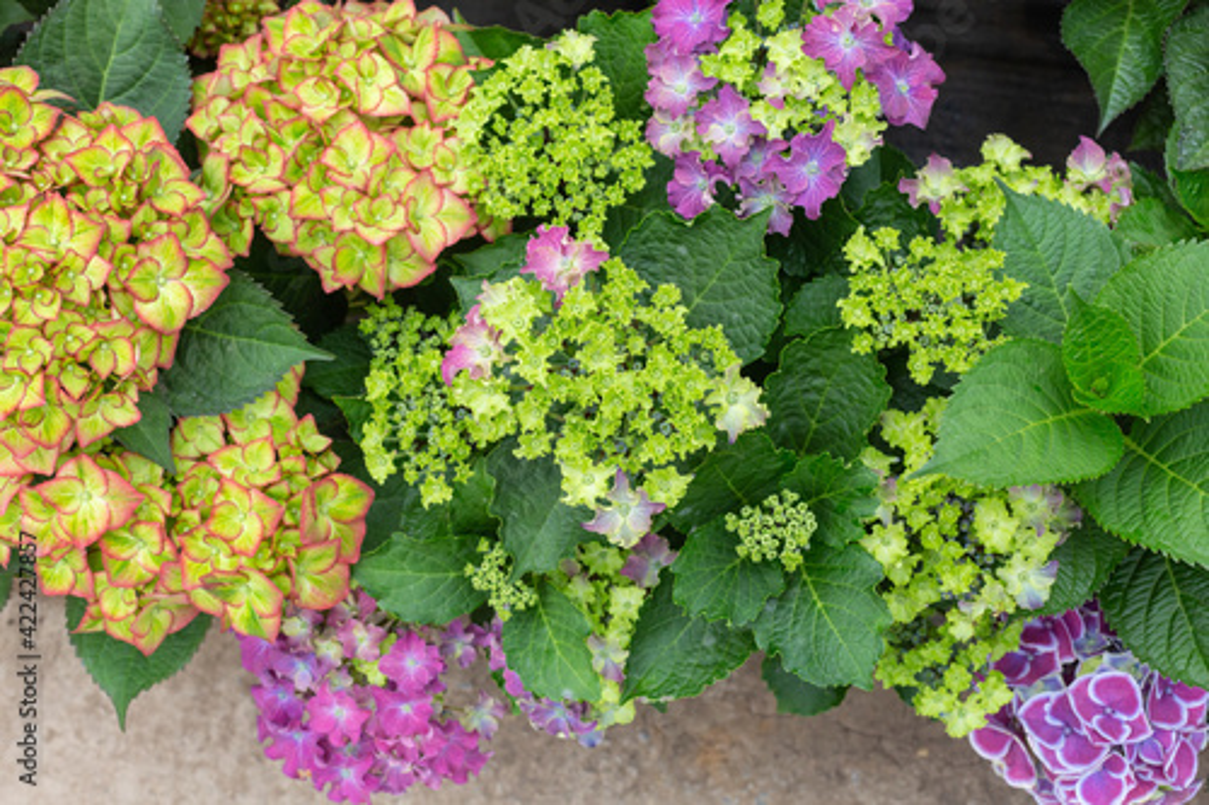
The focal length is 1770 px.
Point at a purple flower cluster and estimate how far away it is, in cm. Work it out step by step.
Location: (368, 702)
Edges: (245, 665), (494, 731)
Apparent size = sqrt((494 - 245)^2 + (731 - 665)^2) = 258 px
Real size: about 13.9 cm
Distance = focal length * real size / apparent size = 1770 * 13.9 / 258 = 95.4 cm
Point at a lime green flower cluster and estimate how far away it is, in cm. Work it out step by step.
Location: (956, 574)
Edges: (941, 400), (965, 733)
Apparent size = sqrt((965 - 941)^2 + (733 - 400)^2) = 334 px
Real size: about 16.6 cm
Distance = focal length * real size / apparent size = 1770 * 16.6 / 334 = 88.0 cm
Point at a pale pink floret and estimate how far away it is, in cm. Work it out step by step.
Location: (559, 259)
Edges: (525, 255), (603, 262)
Apparent size = sqrt((603 - 525)^2 + (262 - 255)^2) = 78 px
Real size: about 3.5 cm
Distance = focal length * real size / apparent size = 1770 * 3.5 / 78 = 79.4 cm
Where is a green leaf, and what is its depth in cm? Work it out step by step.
Location: (1021, 424)
Edges: (941, 417), (1120, 433)
Apparent size = sqrt((1120 - 941)^2 + (433 - 417)^2) = 180 px
Real size: about 8.4 cm
Distance = focal length * real size / apparent size = 1770 * 8.4 / 180 = 82.6 cm
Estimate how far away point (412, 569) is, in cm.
89.3
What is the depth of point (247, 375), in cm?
86.6
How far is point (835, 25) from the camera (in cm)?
83.6
